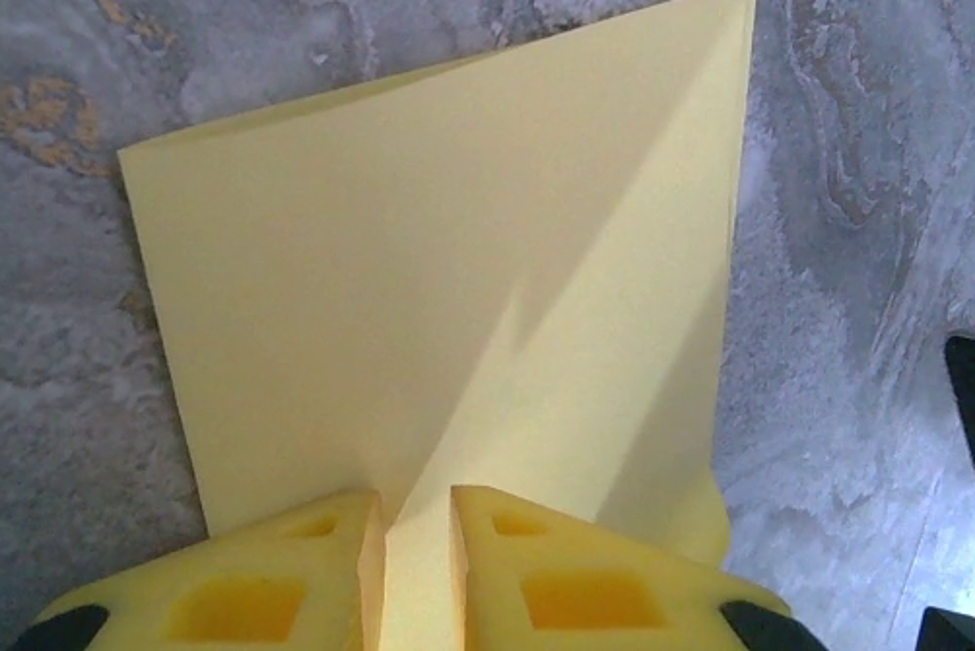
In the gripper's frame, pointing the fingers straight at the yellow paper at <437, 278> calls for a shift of 0.3 centimeters to the right and 3.0 centimeters up.
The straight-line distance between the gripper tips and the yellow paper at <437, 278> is 3.1 centimeters.
